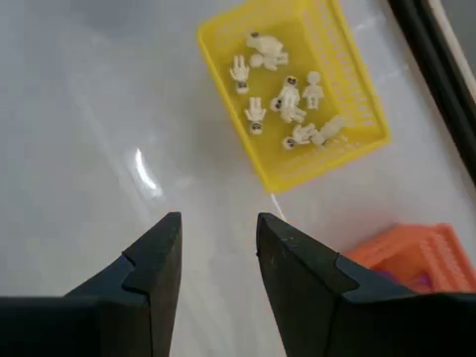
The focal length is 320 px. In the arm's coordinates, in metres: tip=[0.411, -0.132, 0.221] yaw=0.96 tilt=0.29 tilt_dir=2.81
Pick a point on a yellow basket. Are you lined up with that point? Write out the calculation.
Yellow basket: at (304, 23)
Spot straight below the gripper: (225, 178)
Error right in the picture ≈ 0.071 m
Error up in the picture ≈ 0.146 m
Picture right, in the arm's axes = (cos(yaw), sin(yaw)) = (cos(0.96), sin(0.96)) = (0.574, 0.819)
Picture up, in the arm's axes = (-sin(yaw), cos(yaw)) = (-0.819, 0.574)
Move = error right × picture right + error up × picture up = 0.071 × (0.574, 0.819) + 0.146 × (-0.819, 0.574) = (-0.079, 0.142) m
New position = tip + move = (0.411, -0.132) + (-0.079, 0.142) = (0.332, 0.010) m
Distance to move = √((-0.079)² + 0.142²) = 0.162 m
Lined up (within 0.02 m)? 0.162 ≥ 0.02, so no
